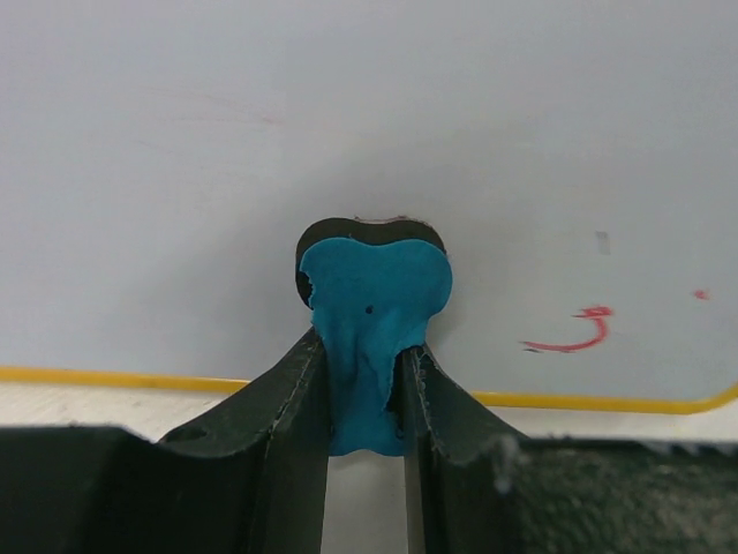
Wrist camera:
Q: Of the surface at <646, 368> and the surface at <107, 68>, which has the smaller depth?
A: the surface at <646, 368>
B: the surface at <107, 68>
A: B
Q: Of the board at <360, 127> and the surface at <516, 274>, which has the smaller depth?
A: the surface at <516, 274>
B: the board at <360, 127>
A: B
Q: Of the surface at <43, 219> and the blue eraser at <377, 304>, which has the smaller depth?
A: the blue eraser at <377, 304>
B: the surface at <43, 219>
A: A
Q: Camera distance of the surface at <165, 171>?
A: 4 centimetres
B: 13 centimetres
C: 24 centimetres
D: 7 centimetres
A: B
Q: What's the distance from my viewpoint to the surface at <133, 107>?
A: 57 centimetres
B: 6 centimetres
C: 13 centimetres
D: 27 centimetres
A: C
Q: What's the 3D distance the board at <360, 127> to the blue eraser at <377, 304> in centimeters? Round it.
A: 4 centimetres
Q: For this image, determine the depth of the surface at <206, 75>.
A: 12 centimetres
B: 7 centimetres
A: A
